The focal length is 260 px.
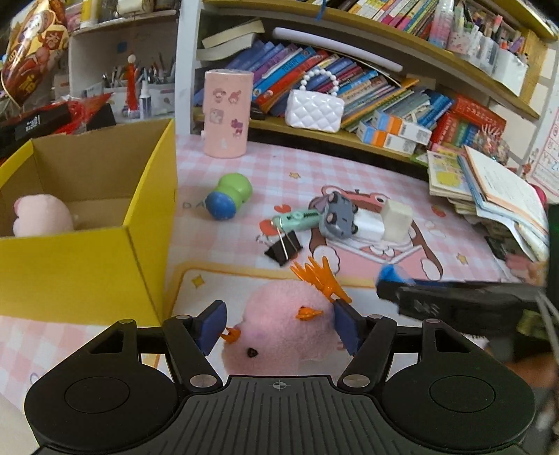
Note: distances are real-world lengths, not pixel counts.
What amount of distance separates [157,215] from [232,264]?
100mm

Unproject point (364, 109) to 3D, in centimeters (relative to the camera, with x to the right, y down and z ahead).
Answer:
(19.9, -31.3, 54.3)

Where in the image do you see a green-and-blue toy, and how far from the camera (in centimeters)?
(229, 196), 31.4 centimeters

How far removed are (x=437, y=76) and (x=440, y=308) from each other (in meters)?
0.731

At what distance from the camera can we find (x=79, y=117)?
427mm

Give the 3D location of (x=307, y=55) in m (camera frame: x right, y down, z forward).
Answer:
(0.060, -0.421, 0.481)

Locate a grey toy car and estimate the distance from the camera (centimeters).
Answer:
(337,215), 31.1 centimeters

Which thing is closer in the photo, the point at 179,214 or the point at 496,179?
the point at 179,214

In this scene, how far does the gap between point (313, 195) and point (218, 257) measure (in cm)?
20.0

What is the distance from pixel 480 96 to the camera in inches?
22.78

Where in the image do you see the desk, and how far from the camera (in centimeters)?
(349, 168), 52.2 centimeters

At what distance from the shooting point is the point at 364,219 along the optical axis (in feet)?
1.100

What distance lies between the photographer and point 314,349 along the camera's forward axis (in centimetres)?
12.6

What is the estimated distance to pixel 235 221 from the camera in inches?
13.23

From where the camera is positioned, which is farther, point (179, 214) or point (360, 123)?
point (360, 123)

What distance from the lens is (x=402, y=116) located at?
0.549m

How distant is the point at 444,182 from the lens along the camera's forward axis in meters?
0.428

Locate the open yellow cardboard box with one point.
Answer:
(87, 224)

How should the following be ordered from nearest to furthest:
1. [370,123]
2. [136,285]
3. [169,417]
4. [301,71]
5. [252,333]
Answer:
1. [169,417]
2. [252,333]
3. [136,285]
4. [301,71]
5. [370,123]

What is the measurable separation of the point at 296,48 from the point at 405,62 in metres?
0.291

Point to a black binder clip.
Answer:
[285,247]

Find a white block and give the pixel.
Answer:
[395,219]

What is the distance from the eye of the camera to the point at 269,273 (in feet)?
0.921
